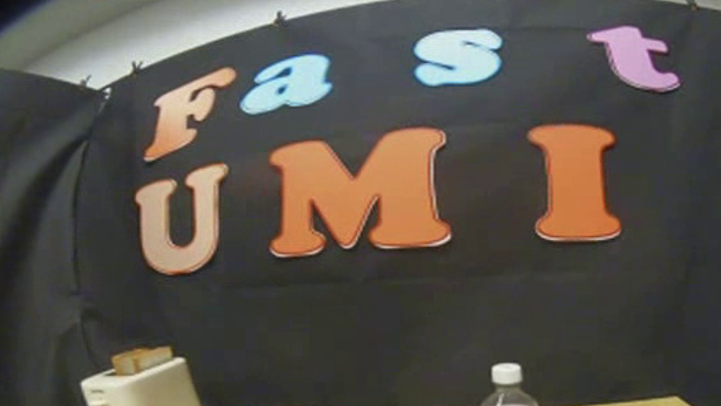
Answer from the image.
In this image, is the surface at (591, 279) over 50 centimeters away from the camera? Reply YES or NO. YES
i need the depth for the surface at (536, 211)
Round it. 74 centimeters
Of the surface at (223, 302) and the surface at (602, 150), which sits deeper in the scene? the surface at (223, 302)
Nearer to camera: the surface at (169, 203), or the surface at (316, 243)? the surface at (316, 243)
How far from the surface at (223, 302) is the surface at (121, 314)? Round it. 33 centimeters
